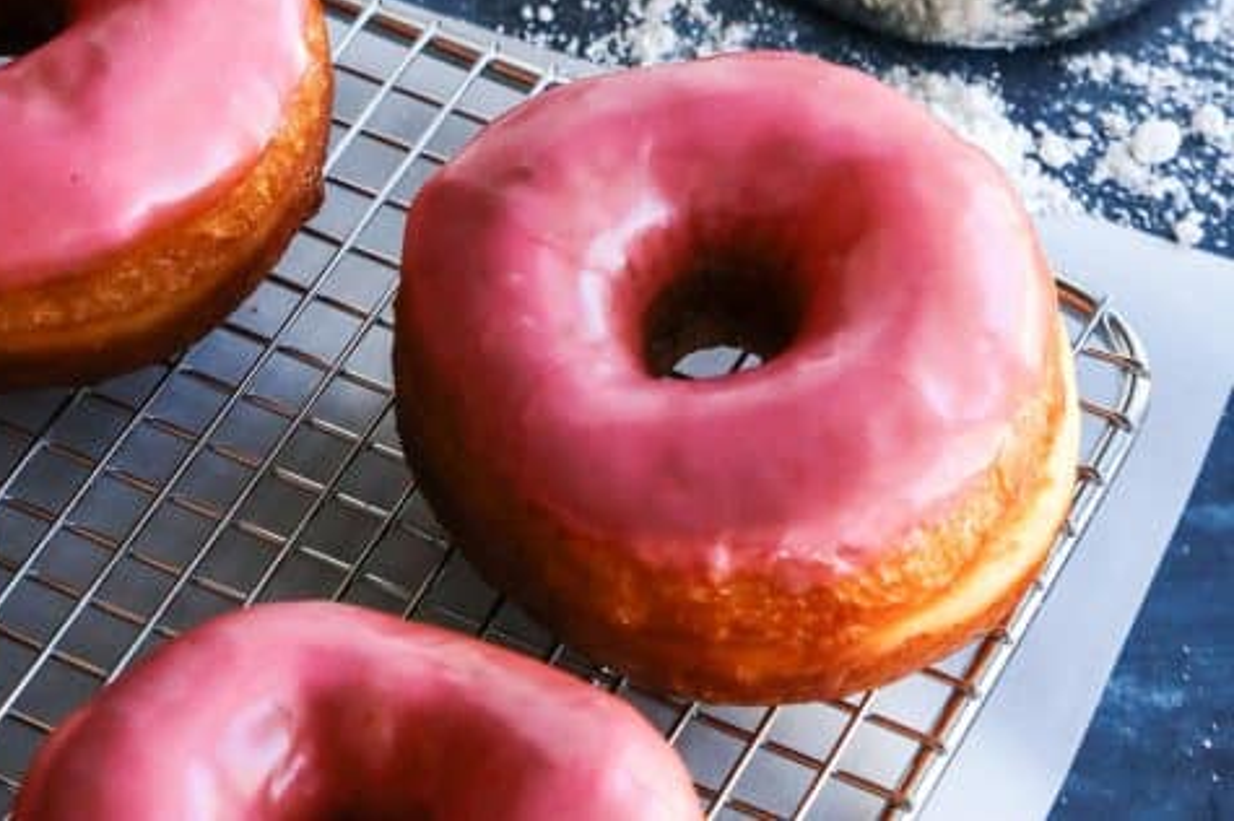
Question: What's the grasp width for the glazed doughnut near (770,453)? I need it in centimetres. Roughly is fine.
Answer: 9cm

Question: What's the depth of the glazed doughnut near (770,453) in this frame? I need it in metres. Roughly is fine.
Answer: 0.67m

